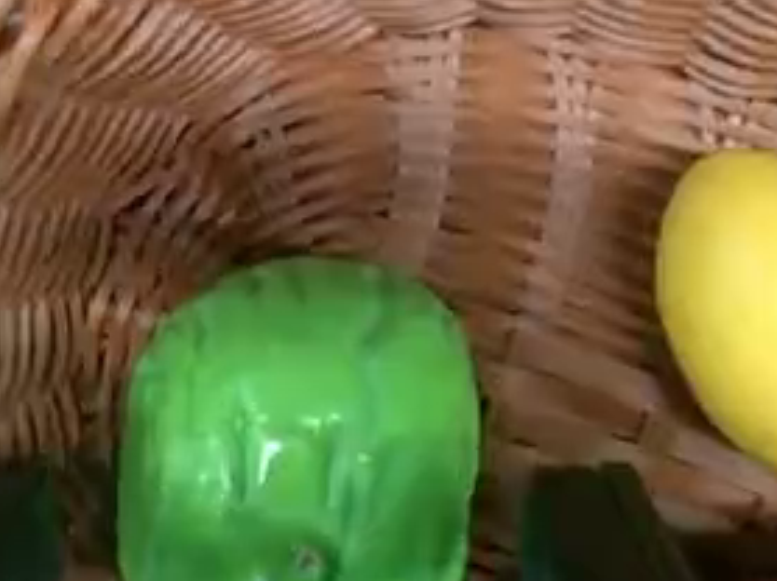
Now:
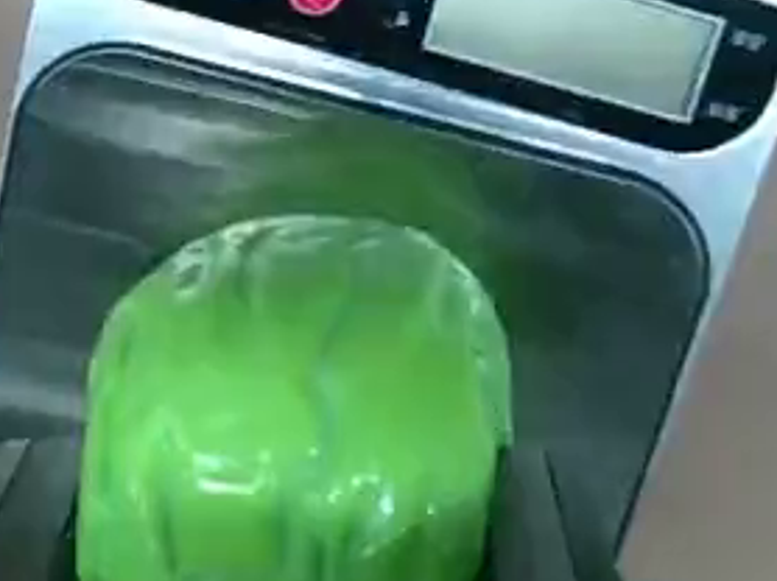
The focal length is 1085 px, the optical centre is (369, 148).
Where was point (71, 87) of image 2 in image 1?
out of view
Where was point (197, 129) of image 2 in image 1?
out of view
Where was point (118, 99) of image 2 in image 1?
out of view
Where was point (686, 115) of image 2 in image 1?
out of view
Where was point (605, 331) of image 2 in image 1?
out of view
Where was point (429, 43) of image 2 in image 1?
out of view
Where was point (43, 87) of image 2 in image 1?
out of view
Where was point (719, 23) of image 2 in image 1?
out of view
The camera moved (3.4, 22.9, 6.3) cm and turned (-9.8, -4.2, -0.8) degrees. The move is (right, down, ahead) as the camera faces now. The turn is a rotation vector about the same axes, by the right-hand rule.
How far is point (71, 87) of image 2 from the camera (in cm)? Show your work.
In image 1: out of view, so can't triangulate
Depth by eye: about 21.0 cm
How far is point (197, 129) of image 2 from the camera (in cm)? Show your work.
In image 1: out of view, so can't triangulate
Depth by eye: about 21.1 cm
